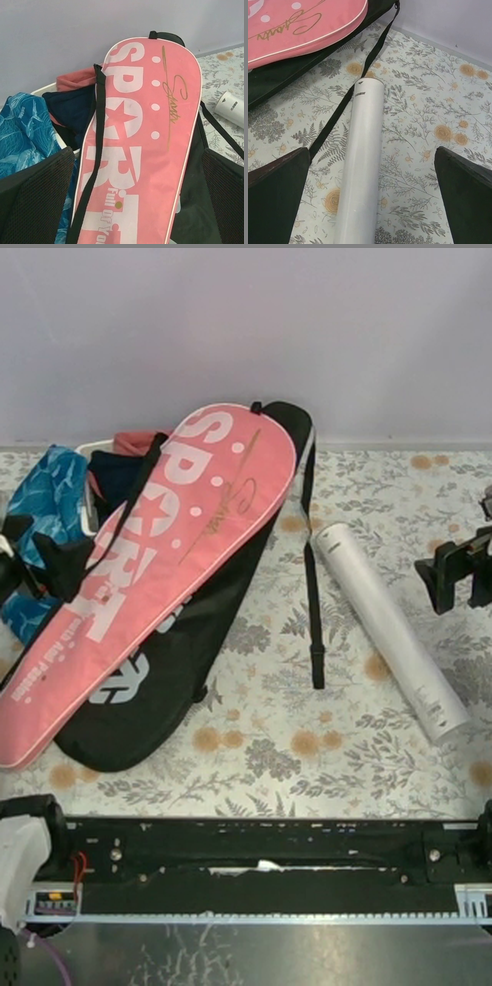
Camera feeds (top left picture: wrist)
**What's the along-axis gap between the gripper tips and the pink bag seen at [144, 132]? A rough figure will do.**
Moving straight along its axis, the tool tip reaches the level of the pink bag seen at [144, 132] after 17 cm.

